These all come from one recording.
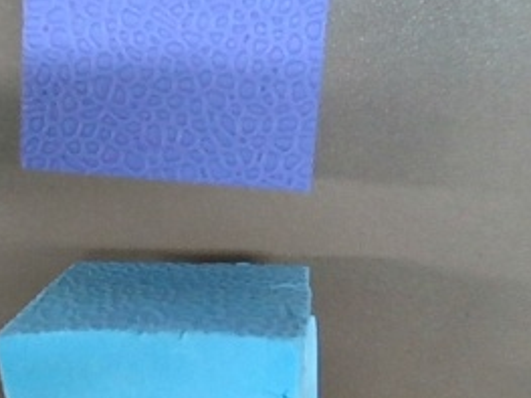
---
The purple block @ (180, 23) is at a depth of 0.15 m.
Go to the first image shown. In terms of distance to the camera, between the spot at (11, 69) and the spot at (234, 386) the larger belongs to the spot at (11, 69).
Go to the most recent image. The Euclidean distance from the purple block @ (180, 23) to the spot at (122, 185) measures 0.07 m.
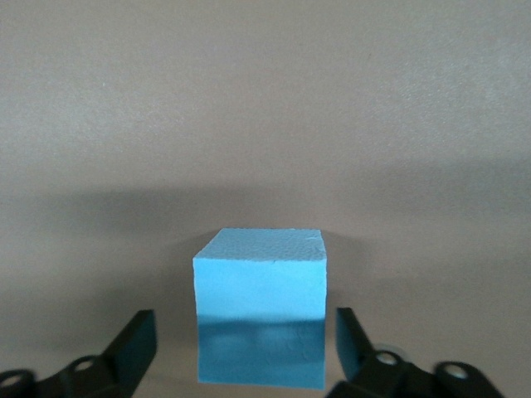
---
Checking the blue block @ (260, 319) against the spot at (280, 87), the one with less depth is the blue block @ (260, 319).
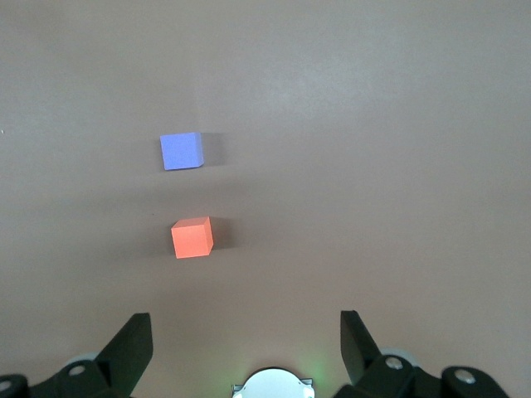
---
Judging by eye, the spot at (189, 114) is 0.60 m from the camera.
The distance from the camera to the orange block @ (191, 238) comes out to 0.59 m.
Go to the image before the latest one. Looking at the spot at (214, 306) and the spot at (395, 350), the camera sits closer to the spot at (214, 306).
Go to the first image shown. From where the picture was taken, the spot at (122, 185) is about 0.21 m away.
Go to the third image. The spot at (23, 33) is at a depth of 0.57 m.
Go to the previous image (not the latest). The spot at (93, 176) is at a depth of 0.19 m.
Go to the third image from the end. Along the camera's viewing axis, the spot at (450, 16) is 0.20 m out.
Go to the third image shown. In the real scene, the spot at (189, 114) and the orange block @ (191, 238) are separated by 0.23 m, point to point.
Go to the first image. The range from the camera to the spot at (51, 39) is 0.15 m.
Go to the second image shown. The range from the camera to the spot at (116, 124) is 0.19 m.
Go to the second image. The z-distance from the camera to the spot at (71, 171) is 0.19 m.
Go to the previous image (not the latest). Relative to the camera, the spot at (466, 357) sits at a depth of 0.19 m.
